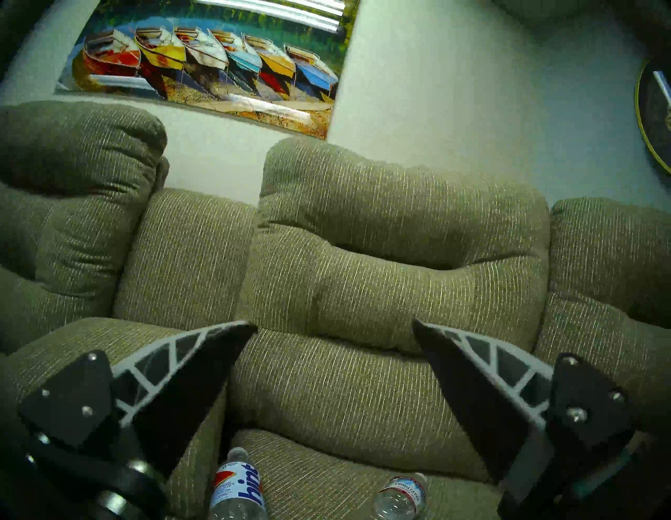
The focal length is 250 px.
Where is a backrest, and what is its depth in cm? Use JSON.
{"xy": [364, 246], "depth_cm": 58.3}
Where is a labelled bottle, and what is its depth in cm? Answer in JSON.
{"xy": [238, 490], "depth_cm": 24.1}
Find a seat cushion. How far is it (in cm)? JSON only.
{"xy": [306, 482], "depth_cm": 34.8}
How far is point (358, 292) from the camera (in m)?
0.510
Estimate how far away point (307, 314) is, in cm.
52.7
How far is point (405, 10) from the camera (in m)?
0.985
